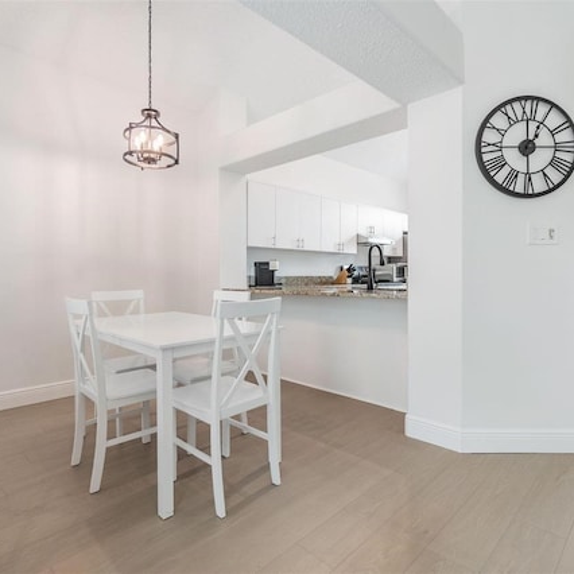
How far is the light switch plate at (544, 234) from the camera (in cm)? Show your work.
Opposite edges: (527, 234), (557, 234)
True span: about 17.4 cm
Span in the image = 557 - 527 = 30 px
Focal length: about 400 px
Depth = focal length * true span / span in the image = 400 * 17.4 / 30 = 232.0 cm
